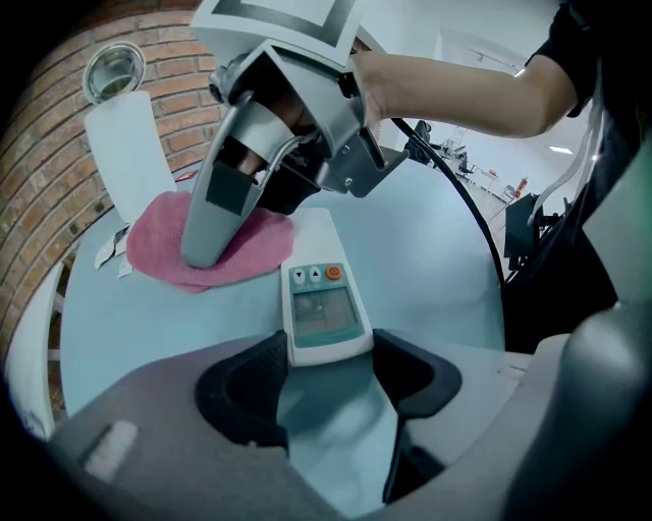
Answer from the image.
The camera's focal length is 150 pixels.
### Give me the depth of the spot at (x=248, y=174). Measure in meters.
0.08 m.

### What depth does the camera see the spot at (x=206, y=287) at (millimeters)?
109 mm.

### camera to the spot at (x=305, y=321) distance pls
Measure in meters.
0.08 m.

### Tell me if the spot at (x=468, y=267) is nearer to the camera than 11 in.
Yes.

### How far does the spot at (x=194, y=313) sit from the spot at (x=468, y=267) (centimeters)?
29 cm.

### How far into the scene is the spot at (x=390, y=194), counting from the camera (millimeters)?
259 mm.

